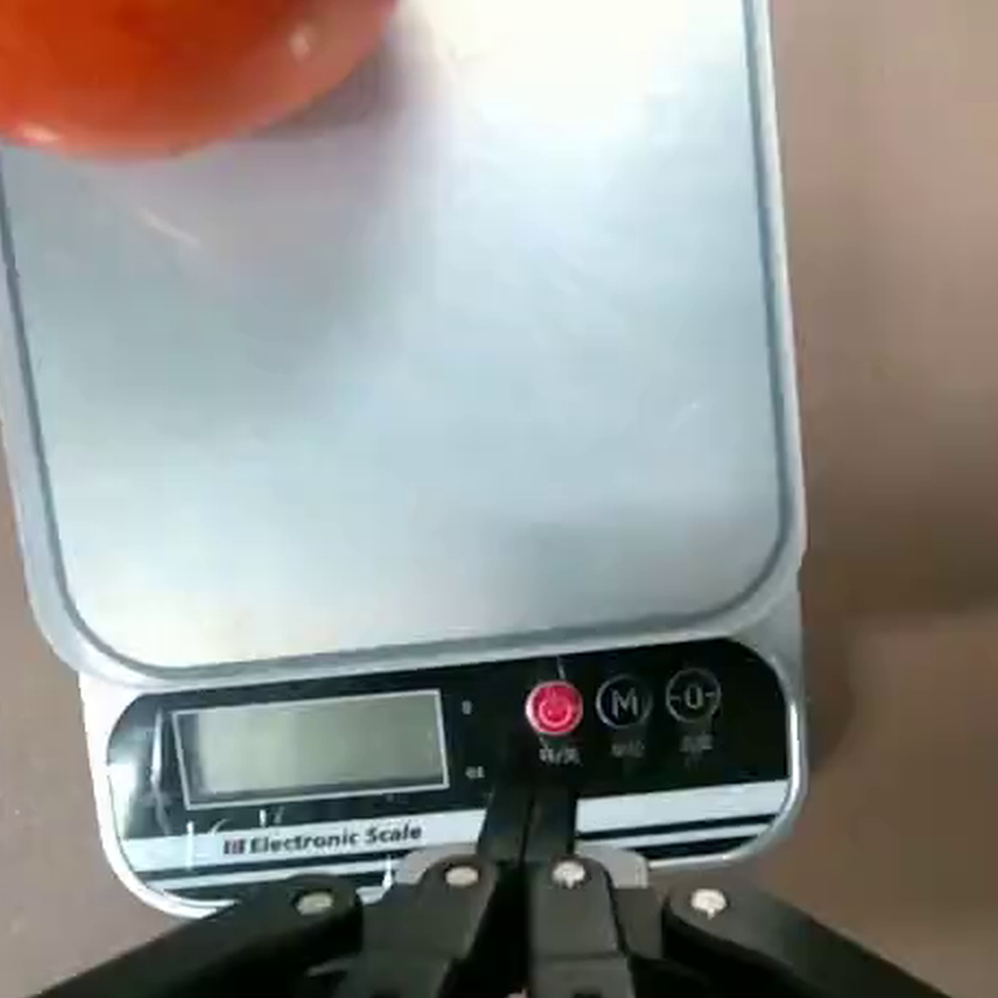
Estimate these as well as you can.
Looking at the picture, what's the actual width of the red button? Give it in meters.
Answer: 0.01 metres
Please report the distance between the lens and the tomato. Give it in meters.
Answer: 0.10 metres
